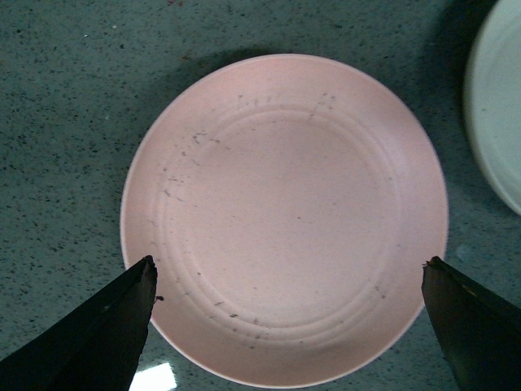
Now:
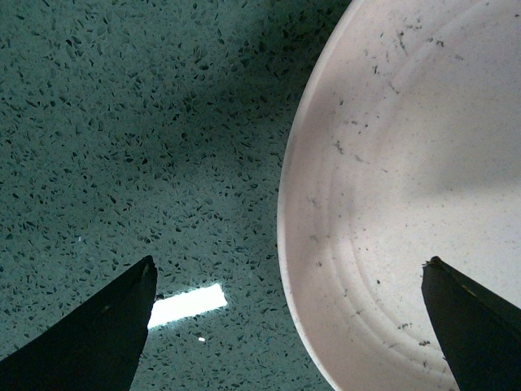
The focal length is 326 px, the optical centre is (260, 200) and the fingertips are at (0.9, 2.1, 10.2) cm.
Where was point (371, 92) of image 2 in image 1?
[182, 164]
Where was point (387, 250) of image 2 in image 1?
[201, 253]
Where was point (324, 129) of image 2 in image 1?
[156, 183]
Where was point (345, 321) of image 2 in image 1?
[177, 298]
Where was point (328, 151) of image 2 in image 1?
[160, 194]
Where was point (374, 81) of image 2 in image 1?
[183, 159]
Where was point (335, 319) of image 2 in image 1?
[169, 295]
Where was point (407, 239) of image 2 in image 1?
[213, 246]
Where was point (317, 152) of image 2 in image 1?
[152, 194]
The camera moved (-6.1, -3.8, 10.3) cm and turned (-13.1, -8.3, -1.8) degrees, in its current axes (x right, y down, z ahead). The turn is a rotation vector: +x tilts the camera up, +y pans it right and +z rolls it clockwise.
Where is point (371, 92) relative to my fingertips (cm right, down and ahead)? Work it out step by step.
In image 1: (182, 164)
Lens distortion: small
Without the rotation = (182, 164) rotated by (13.1, 8.3, 1.8) degrees = (230, 85)
Parallax in x = 230 - 371 = -141 px
Pixels from centre = 230 - 260 = -30 px
Depth = (focal length · move right - pixels from centre · move ahead) / parallax = (326 · (-6.1) - (-30) · 10.3) / (-141) = (-1988.6 - (-309)) / (-141) = -1679.6 / (-141) = 11.9 cm
Right of the camera = (x - centre x) · depth / focal length = (371 - 260) · 11.9 / 326 = 4.1 cm
Down from the camera = (y - centre y) · depth / focal length = (92 - 200) · 11.9 / 326 = -3.9 cm
From the fingertips = (right, down, depth) - fingertips = (4.1, -3.9, 11.9) - (0.9, 2.1, 10.2) = (3.2, -6.0, 1.7) cm
Is that point where the fingertips would close? no
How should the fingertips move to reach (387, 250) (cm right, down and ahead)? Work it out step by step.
In image 1: (201, 253)
Lens distortion: small
Without the rotation = (201, 253) rotated by (13.1, 8.3, 1.8) degrees = (249, 177)
Parallax in x = 249 - 387 = -138 px
Pixels from centre = 249 - 260 = -11 px
Depth = (focal length · move right - pixels from centre · move ahead) / parallax = (326 · (-6.1) - (-11) · 10.3) / (-138) = (-1988.6 - (-113.3)) / (-138) = -1875.3 / (-138) = 13.6 cm
Right of the camera = (x - centre x) · depth / focal length = (387 - 260) · 13.6 / 326 = 5.3 cm
Down from the camera = (y - centre y) · depth / focal length = (250 - 200) · 13.6 / 326 = 2.1 cm
From the fingertips = (right, down, depth) - fingertips = (5.3, 2.1, 13.6) - (0.9, 2.1, 10.2) = (4.4, 0.0, 3.4) cm
Is that point where the fingertips would close? no
